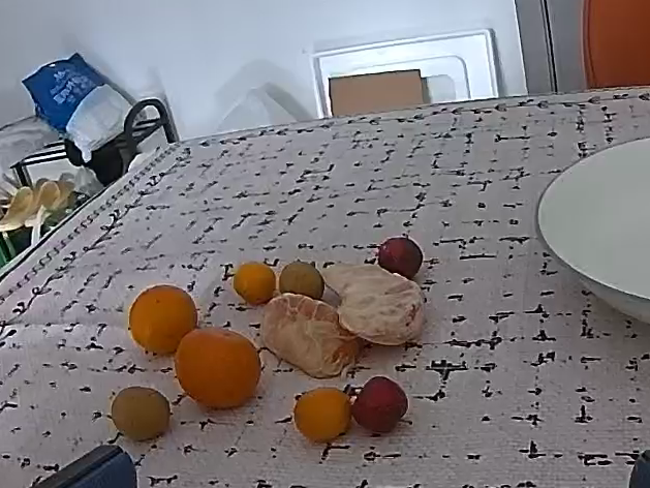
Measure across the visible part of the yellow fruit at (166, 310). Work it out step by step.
True size ≈ 3.9 cm
Edge pixels: (138, 343), (184, 290)
Size in pixels = sqrt((184 - 138)^2 + (343 - 290)^2) = 70 px
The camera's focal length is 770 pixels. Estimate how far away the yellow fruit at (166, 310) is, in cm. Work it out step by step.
Distance from the camera = focal length * true size / size in pixels = 770 * 3.9 / 70 = 42.9 cm
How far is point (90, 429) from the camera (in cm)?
36.9
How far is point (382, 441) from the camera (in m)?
0.323
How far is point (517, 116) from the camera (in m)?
0.648
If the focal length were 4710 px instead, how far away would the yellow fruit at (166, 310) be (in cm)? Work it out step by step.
Distance from the camera = focal length * true size / size in pixels = 4710 * 3.9 / 70 = 262.4 cm
